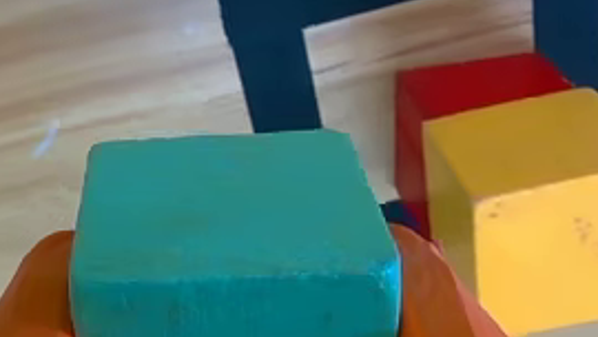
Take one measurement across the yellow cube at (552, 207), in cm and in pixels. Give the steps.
Real span ≈ 5.2 cm
Endpoints: (530, 98), (576, 321)
Span in pixels = √((576 - 530)² + (321 - 98)²) = 228 px
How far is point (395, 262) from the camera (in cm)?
10.6
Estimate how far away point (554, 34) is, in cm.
24.2
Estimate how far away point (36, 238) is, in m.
0.275
